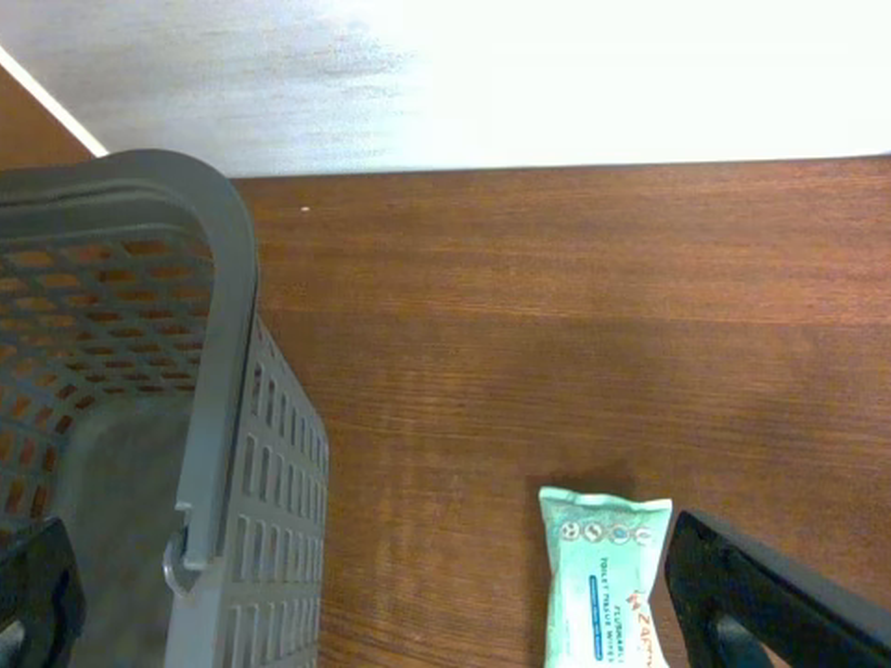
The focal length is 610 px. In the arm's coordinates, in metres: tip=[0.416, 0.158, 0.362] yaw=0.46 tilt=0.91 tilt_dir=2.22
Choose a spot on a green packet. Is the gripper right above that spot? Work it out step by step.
Green packet: at (606, 529)
Where the gripper would land: (496, 598)
Gap right in the picture ≈ 0.076 m
Gap up in the picture ≈ 0.041 m
Picture right, in the arm's axes = (cos(yaw), sin(yaw)) = (cos(0.46), sin(0.46)) = (0.896, 0.444)
Picture up, in the arm's axes = (-sin(yaw), cos(yaw)) = (-0.444, 0.896)
Move = gap right × picture right + gap up × picture up = 0.076 × (0.896, 0.444) + 0.041 × (-0.444, 0.896) = (0.050, 0.070) m
Goal = tip + move = (0.416, 0.158) + (0.050, 0.070) = (0.466, 0.228) m
Distance to move = √(0.050² + 0.070²) = 0.086 m
Lined up (within 0.02 m)? 0.086 ≥ 0.02, so no
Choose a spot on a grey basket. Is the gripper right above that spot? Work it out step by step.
Grey basket: at (25, 333)
Where the gripper would land: (496, 598)
Gap right in the picture ≈ -0.303 m
Gap up in the picture ≈ 0.163 m
Picture right, in the arm's axes = (cos(yaw), sin(yaw)) = (cos(0.46), sin(0.46)) = (0.896, 0.444)
Picture up, in the arm's axes = (-sin(yaw), cos(yaw)) = (-0.444, 0.896)
Move = gap right × picture right + gap up × picture up = -0.303 × (0.896, 0.444) + 0.163 × (-0.444, 0.896) = (-0.344, 0.012) m
Goal = tip + move = (0.416, 0.158) + (-0.344, 0.012) = (0.072, 0.170) m
Distance to move = √((-0.344)² + 0.012²) = 0.344 m
Lined up (within 0.02 m)? 0.344 ≥ 0.02, so no
